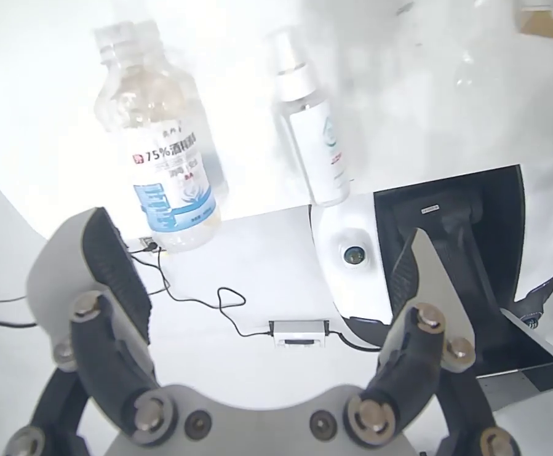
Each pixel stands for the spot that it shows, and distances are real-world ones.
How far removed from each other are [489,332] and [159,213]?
78.2cm

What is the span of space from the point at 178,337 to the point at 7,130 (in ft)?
4.663

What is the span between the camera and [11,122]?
10.19 inches

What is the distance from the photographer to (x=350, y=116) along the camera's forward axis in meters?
0.253

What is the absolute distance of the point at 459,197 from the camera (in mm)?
735

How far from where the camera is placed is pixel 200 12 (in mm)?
207

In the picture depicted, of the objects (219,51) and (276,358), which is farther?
(276,358)

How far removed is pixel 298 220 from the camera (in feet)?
3.549

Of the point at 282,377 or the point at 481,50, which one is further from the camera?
the point at 282,377

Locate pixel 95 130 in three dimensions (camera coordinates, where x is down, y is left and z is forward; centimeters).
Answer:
(-9.2, 17.2, 26.3)

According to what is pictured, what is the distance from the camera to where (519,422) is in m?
0.397

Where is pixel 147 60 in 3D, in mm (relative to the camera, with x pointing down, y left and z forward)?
(-137, 106, 228)

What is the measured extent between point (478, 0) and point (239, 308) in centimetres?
131.6

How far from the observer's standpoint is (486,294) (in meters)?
0.720

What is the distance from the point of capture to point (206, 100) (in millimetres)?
247

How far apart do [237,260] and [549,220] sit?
3.130ft

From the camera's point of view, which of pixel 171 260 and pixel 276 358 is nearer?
pixel 171 260
